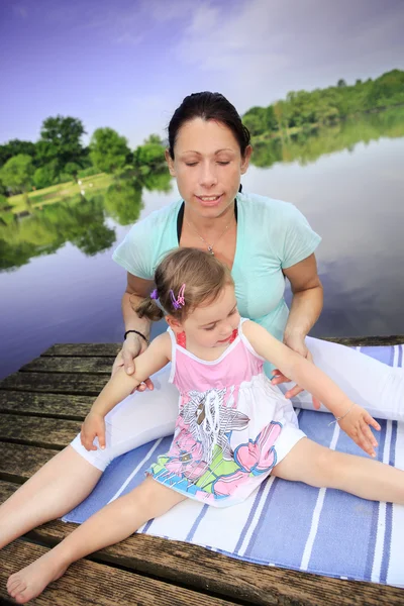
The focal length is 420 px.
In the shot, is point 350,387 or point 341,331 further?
point 341,331

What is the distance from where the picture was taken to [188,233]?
1.99 m

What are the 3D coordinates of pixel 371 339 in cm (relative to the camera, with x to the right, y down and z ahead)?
(107, 23, 265)

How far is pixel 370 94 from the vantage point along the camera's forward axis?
22641 millimetres

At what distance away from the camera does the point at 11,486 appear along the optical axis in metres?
2.05

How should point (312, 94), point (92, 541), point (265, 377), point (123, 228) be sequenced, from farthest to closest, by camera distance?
point (312, 94), point (123, 228), point (265, 377), point (92, 541)

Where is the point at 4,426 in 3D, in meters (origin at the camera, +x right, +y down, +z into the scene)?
(-1.22, 0.77, 2.59)

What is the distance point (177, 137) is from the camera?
1779 millimetres

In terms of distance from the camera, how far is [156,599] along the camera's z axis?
1.35 m

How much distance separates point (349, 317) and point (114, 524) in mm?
3481

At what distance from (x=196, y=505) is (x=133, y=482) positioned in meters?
0.35

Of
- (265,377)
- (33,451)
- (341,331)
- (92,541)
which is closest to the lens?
(92,541)

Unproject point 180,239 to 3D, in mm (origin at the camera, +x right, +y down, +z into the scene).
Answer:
(-103, -300, 1987)

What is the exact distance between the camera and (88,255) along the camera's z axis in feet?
28.1

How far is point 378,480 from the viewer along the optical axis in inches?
54.9

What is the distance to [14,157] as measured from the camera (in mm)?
33875

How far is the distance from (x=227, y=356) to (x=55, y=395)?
164cm

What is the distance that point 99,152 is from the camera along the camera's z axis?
3953 centimetres

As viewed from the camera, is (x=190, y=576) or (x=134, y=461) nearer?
(x=190, y=576)

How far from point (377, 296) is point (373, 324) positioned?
574 millimetres

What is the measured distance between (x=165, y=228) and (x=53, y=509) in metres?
1.31

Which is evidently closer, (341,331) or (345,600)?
(345,600)

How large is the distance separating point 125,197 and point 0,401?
1427 centimetres
